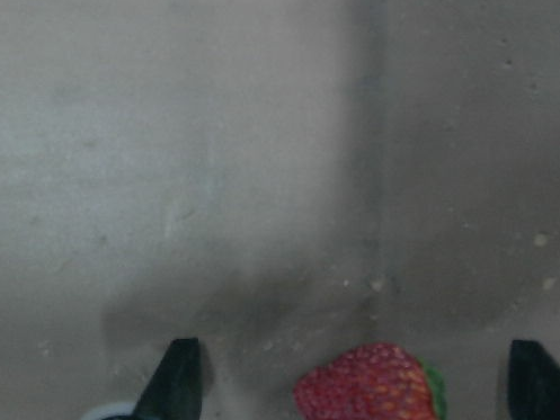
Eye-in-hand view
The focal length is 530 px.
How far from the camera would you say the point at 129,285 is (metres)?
0.143m
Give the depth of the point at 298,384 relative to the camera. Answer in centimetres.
14.8cm
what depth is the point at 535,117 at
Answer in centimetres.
14.6cm
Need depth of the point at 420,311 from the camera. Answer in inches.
6.2in
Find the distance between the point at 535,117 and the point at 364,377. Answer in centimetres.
8.7cm
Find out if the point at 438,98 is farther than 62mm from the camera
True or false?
true
